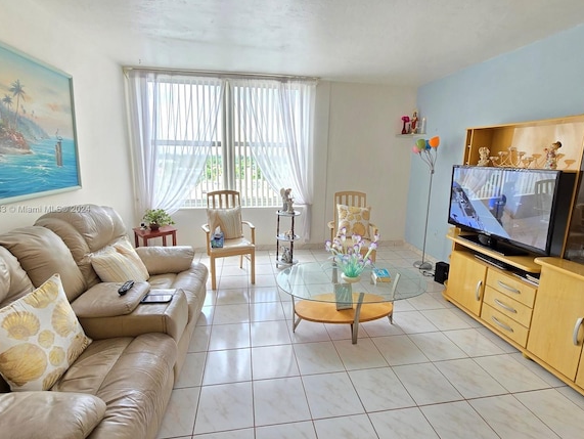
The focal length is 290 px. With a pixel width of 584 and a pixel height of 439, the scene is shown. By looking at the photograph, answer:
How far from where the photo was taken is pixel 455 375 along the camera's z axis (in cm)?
207

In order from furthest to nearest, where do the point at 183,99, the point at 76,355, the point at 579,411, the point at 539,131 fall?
the point at 183,99
the point at 539,131
the point at 579,411
the point at 76,355

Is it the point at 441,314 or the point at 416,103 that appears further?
the point at 416,103

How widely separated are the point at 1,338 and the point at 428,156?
4.38 metres

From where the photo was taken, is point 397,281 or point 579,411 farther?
point 397,281

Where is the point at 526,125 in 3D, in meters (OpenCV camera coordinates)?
(2.05, -0.83, 2.60)

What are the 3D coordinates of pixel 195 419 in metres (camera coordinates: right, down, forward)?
(-0.54, 1.12, 1.69)

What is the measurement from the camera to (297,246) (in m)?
4.61

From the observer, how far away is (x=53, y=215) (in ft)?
6.65

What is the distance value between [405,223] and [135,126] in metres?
4.18

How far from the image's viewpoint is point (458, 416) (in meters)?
1.75

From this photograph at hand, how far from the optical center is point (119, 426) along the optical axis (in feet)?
3.75

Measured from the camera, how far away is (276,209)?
440 cm

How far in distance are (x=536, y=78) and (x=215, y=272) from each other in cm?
365

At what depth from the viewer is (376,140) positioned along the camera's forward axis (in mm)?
4441

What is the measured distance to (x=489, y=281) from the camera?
2.55 metres

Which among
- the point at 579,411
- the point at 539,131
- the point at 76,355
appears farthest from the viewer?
the point at 539,131

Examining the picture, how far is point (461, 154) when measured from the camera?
346cm

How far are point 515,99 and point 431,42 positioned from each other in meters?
1.00

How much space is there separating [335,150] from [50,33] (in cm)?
334

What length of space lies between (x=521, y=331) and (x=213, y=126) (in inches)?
151

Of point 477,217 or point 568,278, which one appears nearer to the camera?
point 568,278

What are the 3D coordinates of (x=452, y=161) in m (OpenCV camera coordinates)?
(1.96, -0.72, 3.62)
